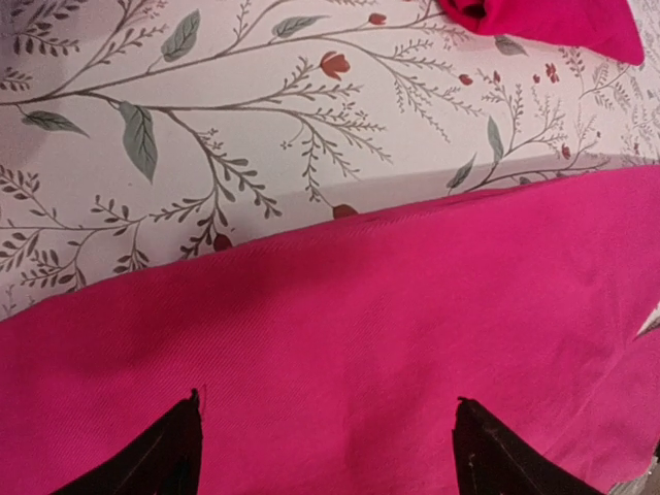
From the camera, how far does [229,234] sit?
0.148m

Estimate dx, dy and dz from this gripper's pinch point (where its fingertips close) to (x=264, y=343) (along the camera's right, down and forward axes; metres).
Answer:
(-0.026, -0.010, 0.047)

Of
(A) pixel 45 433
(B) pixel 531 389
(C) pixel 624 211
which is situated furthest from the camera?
(C) pixel 624 211

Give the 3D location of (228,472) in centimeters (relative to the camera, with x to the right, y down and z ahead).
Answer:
(-4.7, 10.9, 13.8)

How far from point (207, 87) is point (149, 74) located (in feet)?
0.097

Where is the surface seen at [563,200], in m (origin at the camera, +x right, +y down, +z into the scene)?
(0.151, -0.027, 0.189)

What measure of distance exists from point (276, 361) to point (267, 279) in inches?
1.41

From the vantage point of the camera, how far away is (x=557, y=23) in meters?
0.167

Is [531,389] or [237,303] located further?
[531,389]

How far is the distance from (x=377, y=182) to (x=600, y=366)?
0.244 meters

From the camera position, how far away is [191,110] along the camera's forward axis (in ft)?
0.465

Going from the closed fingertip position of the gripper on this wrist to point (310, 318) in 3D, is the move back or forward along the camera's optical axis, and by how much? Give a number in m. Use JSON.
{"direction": "forward", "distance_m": 0.053}

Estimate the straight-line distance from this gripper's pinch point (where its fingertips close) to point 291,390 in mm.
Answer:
57

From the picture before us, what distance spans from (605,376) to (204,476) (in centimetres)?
30.9

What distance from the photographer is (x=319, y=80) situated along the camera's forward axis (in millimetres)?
157

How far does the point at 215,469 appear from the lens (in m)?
0.136

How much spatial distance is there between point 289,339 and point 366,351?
0.124 feet

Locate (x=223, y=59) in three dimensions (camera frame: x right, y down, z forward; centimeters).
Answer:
(-4.8, -8.6, 14.4)

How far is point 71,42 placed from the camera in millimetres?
122

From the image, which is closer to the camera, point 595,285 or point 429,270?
point 429,270

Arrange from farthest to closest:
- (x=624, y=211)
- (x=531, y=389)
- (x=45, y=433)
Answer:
(x=624, y=211) > (x=531, y=389) > (x=45, y=433)

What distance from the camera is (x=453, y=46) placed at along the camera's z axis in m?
0.177

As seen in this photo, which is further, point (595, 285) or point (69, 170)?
point (595, 285)

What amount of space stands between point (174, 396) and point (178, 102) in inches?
5.05

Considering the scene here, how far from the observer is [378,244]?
0.498 ft

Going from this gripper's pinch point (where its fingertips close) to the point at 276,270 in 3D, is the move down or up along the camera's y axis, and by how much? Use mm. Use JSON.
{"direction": "up", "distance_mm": 41}

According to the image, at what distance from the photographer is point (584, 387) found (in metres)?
0.210
